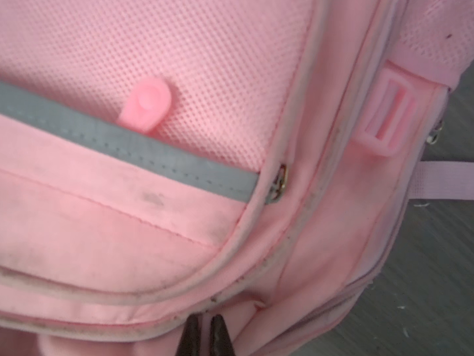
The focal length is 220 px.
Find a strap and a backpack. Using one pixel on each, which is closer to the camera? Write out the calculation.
Strap: pixel (440, 180), depth ≈ 16.5 cm
Backpack: pixel (159, 161), depth ≈ 6.8 cm
Depths: 6.8 < 16.5
Closer: backpack
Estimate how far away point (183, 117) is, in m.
0.067
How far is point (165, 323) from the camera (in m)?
0.095
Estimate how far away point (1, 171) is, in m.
0.073
